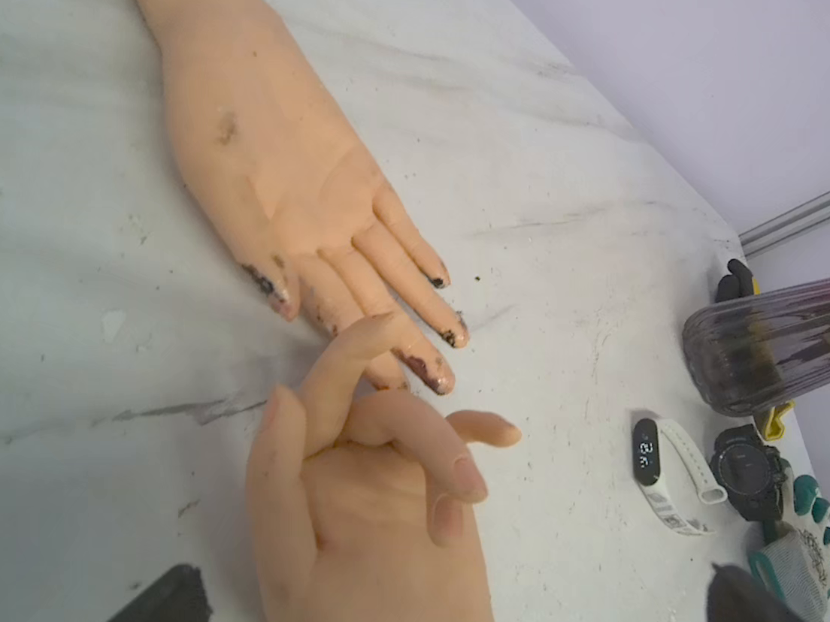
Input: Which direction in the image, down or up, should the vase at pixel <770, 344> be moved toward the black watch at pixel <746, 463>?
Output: Down
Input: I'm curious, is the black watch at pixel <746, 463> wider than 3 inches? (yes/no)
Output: No
